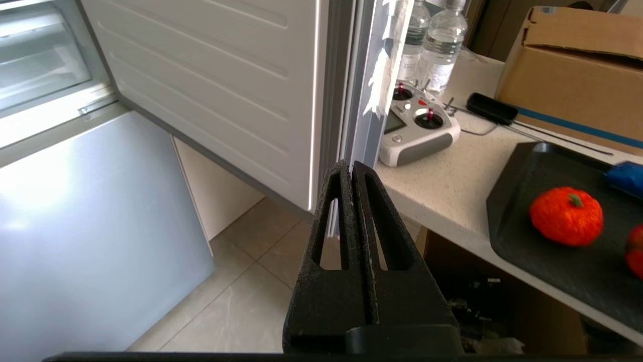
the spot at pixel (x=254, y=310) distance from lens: 1173 mm
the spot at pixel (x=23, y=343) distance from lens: 750 mm
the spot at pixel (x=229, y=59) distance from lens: 369 mm
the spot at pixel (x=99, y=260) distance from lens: 808 mm
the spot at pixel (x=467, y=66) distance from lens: 798 mm
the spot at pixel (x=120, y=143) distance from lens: 715 mm
